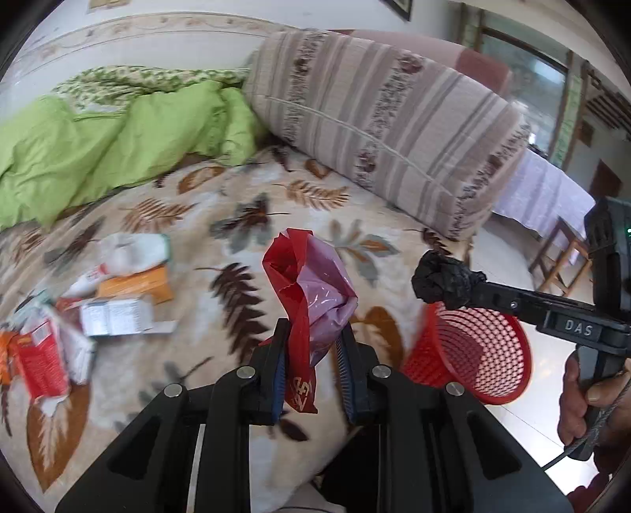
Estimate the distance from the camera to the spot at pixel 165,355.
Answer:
7.7 inches.
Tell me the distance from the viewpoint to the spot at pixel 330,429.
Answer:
7.4 inches.
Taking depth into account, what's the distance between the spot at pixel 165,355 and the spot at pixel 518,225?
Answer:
110.9 inches.
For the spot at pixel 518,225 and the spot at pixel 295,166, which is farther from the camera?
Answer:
The spot at pixel 518,225.
